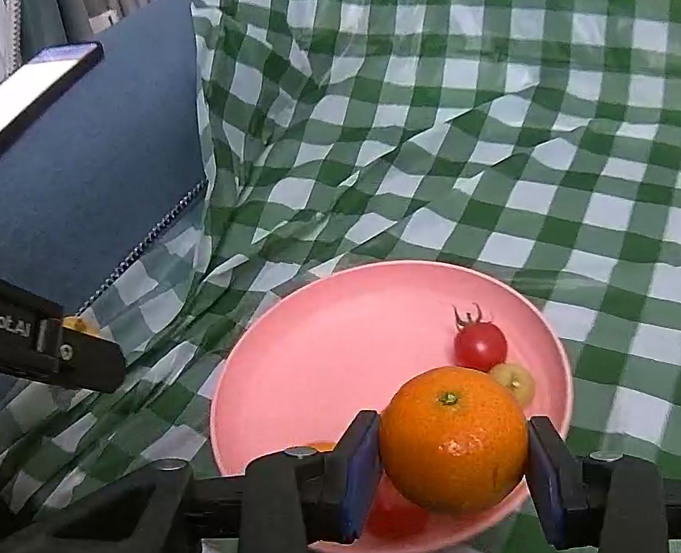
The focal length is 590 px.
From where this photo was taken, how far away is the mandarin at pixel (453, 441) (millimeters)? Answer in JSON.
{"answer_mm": 120}
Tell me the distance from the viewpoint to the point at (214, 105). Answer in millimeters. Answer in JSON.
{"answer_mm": 487}
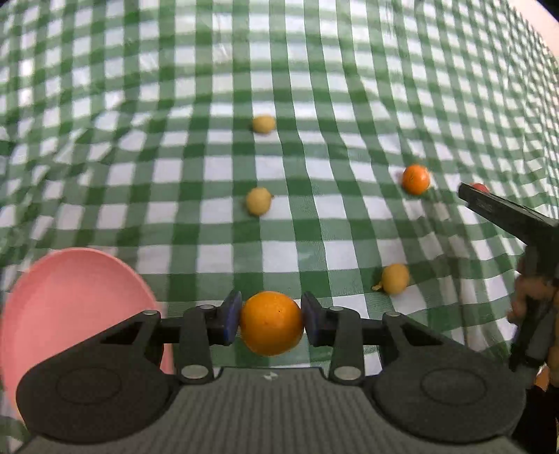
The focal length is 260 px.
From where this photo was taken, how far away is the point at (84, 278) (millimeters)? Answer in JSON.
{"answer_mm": 193}
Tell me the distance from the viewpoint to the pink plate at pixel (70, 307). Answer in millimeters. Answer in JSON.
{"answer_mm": 181}
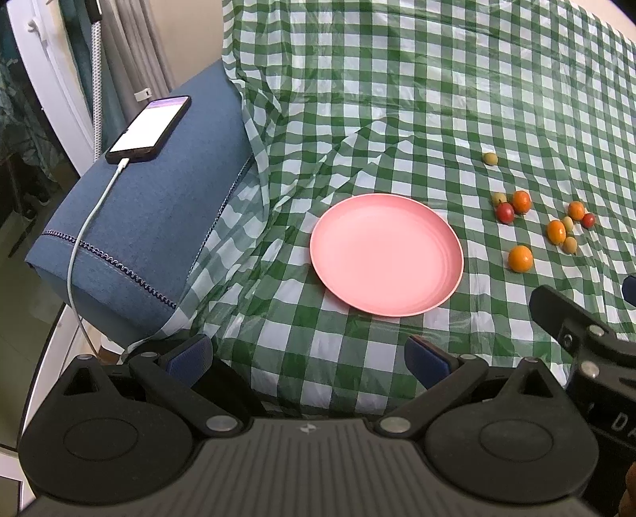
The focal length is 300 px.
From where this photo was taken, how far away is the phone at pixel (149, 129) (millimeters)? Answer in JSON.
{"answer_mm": 316}
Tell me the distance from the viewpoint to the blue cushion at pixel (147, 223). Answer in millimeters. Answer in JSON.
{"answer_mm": 271}
